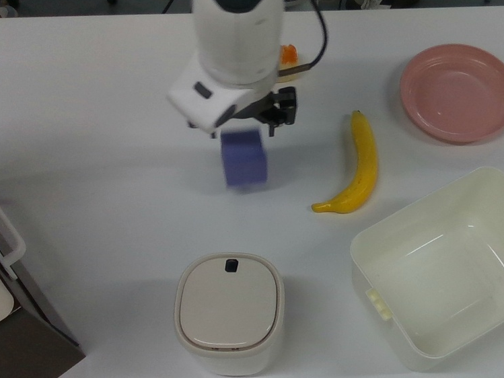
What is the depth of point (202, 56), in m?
0.621
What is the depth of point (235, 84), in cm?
63.0
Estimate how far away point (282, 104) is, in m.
0.774
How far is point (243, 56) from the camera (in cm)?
57.5
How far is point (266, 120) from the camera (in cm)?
78.5
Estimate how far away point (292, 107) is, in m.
0.763
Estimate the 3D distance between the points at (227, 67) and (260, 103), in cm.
10.5
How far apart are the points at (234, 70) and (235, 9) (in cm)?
9.6
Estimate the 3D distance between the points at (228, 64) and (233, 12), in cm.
8.4
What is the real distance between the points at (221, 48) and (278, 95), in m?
0.199
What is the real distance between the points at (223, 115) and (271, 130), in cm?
19.6
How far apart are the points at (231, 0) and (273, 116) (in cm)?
30.0
